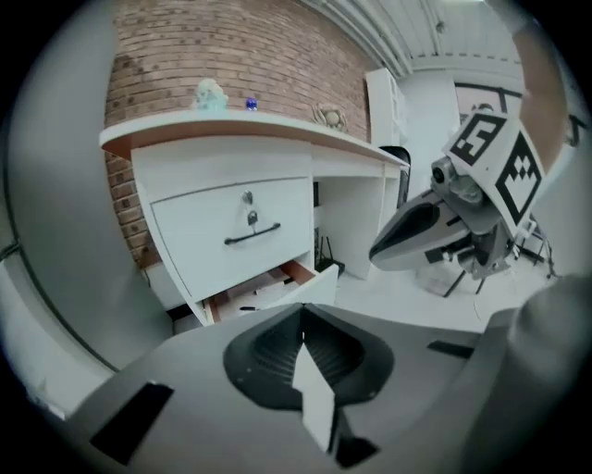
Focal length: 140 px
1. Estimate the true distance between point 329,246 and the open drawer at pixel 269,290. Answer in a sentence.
From point 329,246 to the open drawer at pixel 269,290 it is 0.664 m.
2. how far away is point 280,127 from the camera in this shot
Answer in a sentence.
Point 280,127 appears at a camera distance of 0.184 m.
